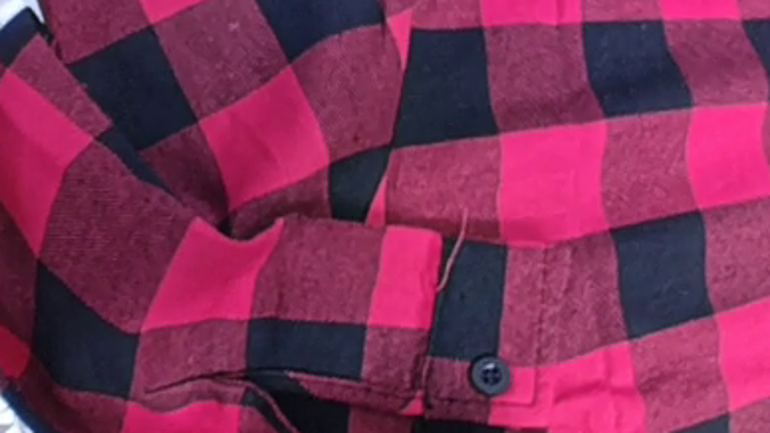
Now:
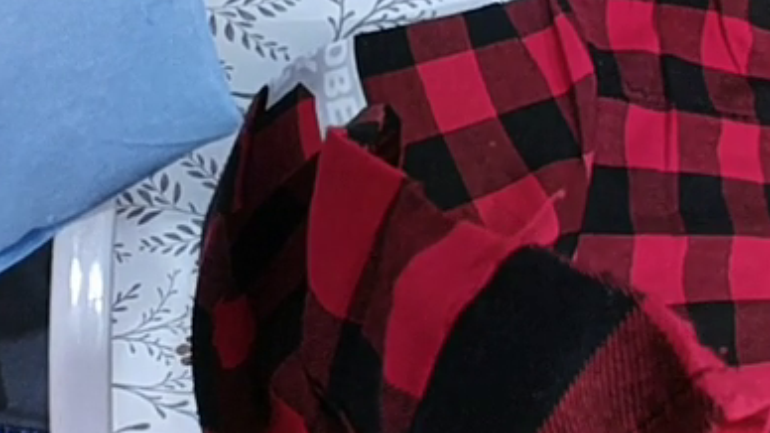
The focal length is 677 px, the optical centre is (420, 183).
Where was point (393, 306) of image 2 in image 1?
moved
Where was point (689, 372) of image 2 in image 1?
on the gripper
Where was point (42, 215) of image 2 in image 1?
out of view
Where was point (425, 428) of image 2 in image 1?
on the gripper
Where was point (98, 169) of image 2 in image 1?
out of view
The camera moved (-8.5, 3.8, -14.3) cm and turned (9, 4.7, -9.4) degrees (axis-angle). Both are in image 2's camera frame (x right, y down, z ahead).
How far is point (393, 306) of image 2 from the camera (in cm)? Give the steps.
In image 1: it moved, so can't triangulate
Depth by eye ~ 11.2 cm
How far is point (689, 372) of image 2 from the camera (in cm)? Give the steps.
In image 1: it moves with the camera, so can't triangulate
Depth by eye ~ 8.0 cm
